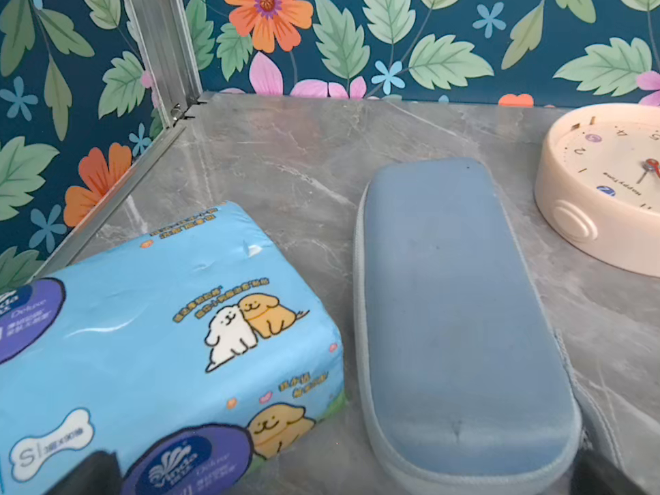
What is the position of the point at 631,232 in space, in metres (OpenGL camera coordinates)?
(0.166, 0.008, -0.243)

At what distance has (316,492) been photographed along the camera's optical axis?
18.7cm

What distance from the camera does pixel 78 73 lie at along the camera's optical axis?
0.377 meters

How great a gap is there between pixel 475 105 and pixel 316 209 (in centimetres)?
20.2

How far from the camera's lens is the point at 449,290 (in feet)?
0.649

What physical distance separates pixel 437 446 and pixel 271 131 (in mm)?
312

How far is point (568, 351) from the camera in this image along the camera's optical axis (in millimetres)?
221

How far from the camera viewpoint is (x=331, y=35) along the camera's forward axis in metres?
0.436

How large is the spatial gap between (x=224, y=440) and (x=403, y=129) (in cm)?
28.7

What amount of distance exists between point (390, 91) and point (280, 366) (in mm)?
349

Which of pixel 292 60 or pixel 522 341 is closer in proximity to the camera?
pixel 522 341

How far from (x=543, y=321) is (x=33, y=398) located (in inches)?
7.62

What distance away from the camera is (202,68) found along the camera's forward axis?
48.9 centimetres

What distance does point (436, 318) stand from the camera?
0.189m

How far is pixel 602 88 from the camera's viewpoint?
407mm

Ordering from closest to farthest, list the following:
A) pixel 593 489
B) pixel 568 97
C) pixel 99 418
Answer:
pixel 593 489
pixel 99 418
pixel 568 97

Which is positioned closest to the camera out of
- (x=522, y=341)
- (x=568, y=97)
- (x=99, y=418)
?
(x=99, y=418)

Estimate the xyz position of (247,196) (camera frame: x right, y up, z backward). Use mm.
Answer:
(-61, 37, -341)

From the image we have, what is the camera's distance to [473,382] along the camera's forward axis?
170 millimetres

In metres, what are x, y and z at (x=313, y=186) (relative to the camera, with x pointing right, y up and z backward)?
(-0.012, 0.043, -0.342)

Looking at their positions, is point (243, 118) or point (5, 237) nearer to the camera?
point (5, 237)

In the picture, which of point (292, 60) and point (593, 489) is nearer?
point (593, 489)

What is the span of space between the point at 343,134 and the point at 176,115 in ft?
0.641
